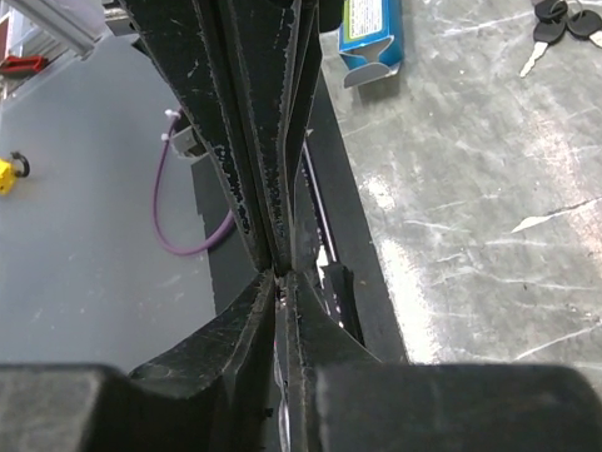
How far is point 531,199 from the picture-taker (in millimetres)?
356

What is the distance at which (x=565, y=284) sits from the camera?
1.072 ft

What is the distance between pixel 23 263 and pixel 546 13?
649 mm

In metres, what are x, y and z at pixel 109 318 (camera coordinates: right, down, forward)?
(-0.203, 0.098, 0.521)

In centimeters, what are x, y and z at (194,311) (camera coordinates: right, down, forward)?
(-10.1, 8.1, 46.7)

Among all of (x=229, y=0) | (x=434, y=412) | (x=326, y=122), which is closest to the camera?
(x=434, y=412)

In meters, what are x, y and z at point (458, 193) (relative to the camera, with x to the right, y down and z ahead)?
(0.123, -0.025, 0.384)

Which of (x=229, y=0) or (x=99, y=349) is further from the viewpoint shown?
(x=99, y=349)

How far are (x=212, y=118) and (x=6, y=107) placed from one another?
86.1cm

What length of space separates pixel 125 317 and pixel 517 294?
1.232 feet

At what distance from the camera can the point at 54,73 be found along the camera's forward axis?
771 mm

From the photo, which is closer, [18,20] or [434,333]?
[434,333]

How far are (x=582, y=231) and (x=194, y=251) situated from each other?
0.335m

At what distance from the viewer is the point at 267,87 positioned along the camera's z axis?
117 mm

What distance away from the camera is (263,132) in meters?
0.122

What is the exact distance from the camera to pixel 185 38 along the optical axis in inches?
4.30

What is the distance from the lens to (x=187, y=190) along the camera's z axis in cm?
52.7

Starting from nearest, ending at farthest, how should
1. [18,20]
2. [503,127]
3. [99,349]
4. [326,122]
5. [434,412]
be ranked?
[434,412]
[503,127]
[326,122]
[99,349]
[18,20]

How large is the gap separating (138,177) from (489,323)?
1.376ft

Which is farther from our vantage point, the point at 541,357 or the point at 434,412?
the point at 541,357

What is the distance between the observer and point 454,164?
39.4 centimetres

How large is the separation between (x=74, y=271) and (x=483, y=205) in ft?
1.508

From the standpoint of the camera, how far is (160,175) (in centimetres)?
55.8
